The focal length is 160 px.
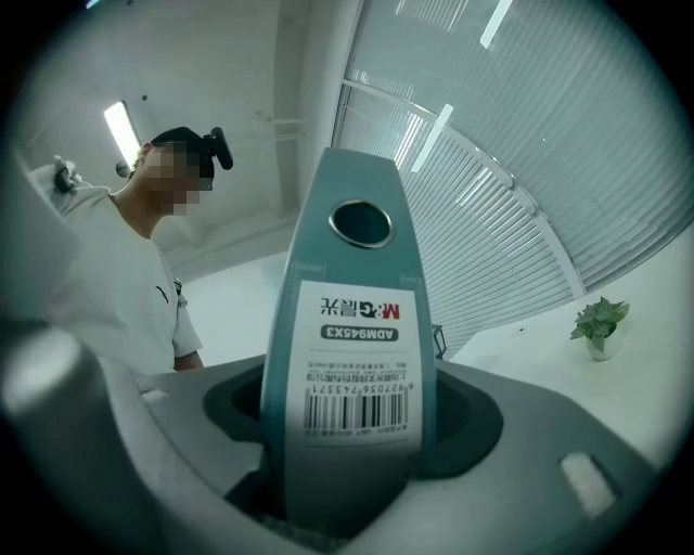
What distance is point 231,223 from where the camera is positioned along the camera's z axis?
2381mm

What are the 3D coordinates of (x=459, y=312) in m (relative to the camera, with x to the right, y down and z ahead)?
(0.473, 0.166, 0.626)

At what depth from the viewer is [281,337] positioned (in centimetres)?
6.4

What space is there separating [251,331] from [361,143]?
227.4 cm

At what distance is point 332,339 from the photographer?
6.6 cm

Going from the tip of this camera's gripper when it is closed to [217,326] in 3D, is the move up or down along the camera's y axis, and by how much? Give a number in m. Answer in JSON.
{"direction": "down", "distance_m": 0.661}

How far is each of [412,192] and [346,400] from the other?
31.16 inches

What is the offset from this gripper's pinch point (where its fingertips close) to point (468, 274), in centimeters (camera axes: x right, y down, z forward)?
(46.0, -5.2, 43.9)

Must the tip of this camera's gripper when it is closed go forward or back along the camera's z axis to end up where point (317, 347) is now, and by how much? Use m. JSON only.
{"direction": "back", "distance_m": 0.042}

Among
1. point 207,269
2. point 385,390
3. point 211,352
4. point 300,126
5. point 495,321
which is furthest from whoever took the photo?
point 207,269

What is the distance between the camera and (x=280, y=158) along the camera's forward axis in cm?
177.2

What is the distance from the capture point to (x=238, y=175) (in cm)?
171.0

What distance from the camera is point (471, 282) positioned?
54.5 centimetres

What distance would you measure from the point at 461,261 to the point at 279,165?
7.696 feet

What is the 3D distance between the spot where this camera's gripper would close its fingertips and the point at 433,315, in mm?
812

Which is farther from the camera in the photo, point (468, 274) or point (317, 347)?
point (468, 274)

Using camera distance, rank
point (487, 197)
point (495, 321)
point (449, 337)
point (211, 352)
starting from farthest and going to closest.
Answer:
point (211, 352) > point (449, 337) > point (495, 321) > point (487, 197)

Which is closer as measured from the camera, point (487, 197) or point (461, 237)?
point (487, 197)

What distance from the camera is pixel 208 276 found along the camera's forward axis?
2063 mm

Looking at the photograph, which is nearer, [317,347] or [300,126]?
[317,347]

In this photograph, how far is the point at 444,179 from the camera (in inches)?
20.12

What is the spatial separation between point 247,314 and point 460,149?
97.94 inches

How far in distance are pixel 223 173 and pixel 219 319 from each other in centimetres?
192.5

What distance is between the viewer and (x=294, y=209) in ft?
8.81

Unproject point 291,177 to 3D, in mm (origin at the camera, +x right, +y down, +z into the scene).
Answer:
(-854, -1416, 2109)

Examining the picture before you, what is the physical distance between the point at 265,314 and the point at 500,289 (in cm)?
225.6

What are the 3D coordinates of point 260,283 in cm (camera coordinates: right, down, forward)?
(-123.4, 12.5, 210.8)
